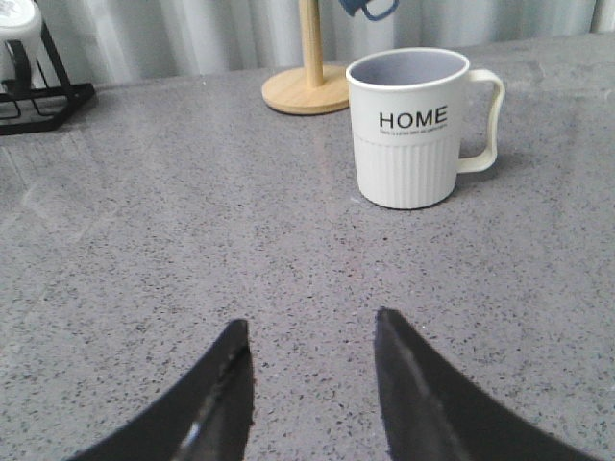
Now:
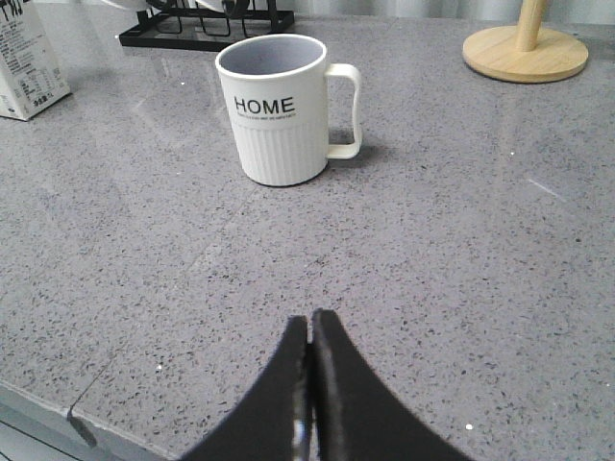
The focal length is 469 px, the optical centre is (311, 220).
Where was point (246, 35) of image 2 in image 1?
[40, 113]
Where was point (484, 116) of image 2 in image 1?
[291, 148]
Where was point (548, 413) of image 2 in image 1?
hidden
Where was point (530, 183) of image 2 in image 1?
[339, 198]
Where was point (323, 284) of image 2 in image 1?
[146, 351]
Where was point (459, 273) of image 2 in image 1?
[286, 297]
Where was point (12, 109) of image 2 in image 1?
out of view
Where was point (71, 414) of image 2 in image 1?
out of view
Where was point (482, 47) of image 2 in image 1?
[279, 89]
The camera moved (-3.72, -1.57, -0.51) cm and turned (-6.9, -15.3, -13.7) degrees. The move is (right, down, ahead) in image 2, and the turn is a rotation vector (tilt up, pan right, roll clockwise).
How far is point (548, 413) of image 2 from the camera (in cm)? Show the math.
Match in image 1: hidden, so can't triangulate
Depth ~ 22.3 cm
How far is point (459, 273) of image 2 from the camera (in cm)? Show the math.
Match in image 1: (286, 297)
Lens distortion: small
With the camera's turn undone = (286, 297) rotated by (6.9, 15.3, 13.7) degrees = (400, 248)
Parallax in x = 400 - 459 = -59 px
Pixels from centre = 400 - 311 = 89 px
Depth = (focal length * move right - pixels from centre * move ahead) / parallax = (469 * (-3.72) - 89 * (-0.51)) / (-59) = (-1744.68 - (-45.39)) / (-59) = -1699.29 / (-59) = 28.8 cm
